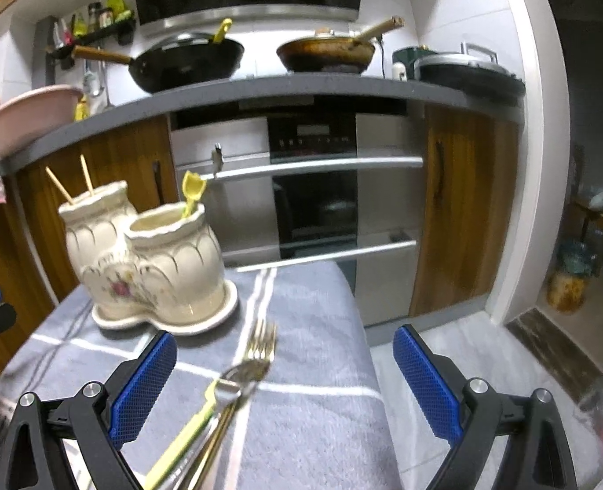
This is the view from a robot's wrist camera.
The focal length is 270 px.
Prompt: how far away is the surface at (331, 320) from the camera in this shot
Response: I'd say 10.3 in.

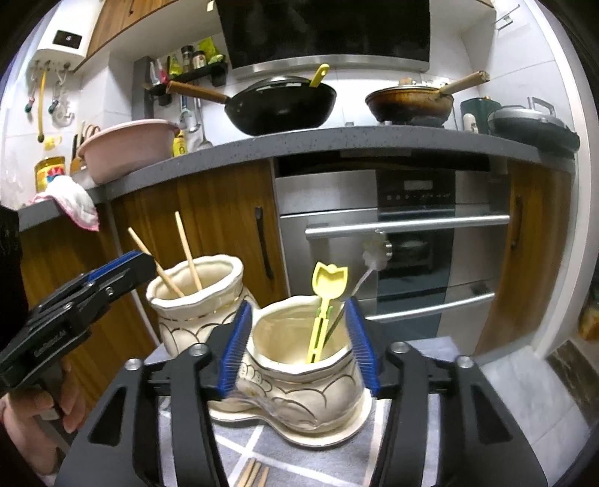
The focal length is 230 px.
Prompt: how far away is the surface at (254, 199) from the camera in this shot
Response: I'd say 17.7 in.

